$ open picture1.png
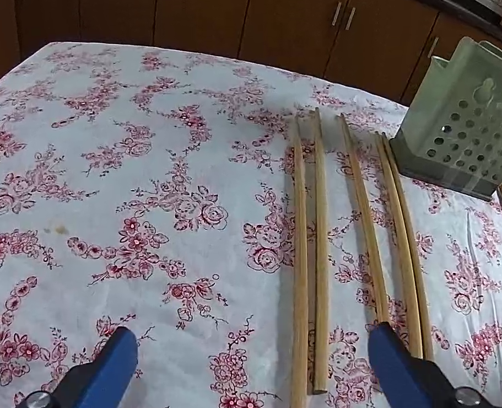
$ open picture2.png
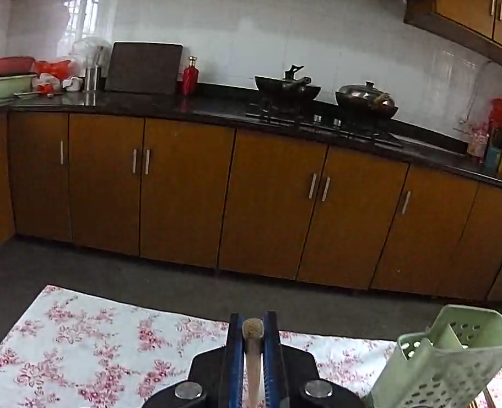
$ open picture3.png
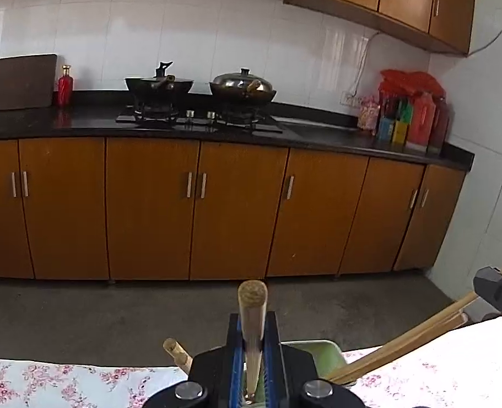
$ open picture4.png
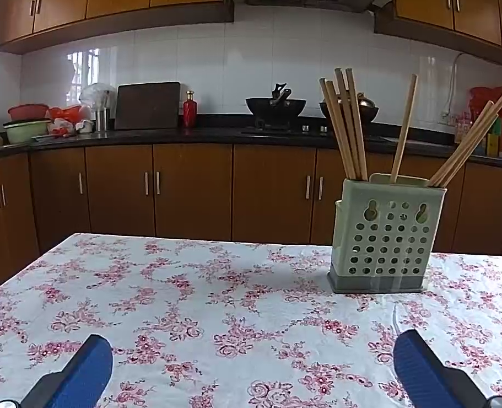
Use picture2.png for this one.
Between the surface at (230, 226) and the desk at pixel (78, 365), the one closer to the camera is the desk at pixel (78, 365).
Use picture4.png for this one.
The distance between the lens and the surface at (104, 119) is 78.5 inches.
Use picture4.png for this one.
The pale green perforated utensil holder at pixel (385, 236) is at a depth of 15.2 inches.
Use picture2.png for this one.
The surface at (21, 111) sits 51.5 inches from the camera.
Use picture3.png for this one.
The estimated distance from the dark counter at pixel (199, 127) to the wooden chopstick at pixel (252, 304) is 51.4 inches.
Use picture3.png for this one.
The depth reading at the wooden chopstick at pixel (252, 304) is 4.0 inches.
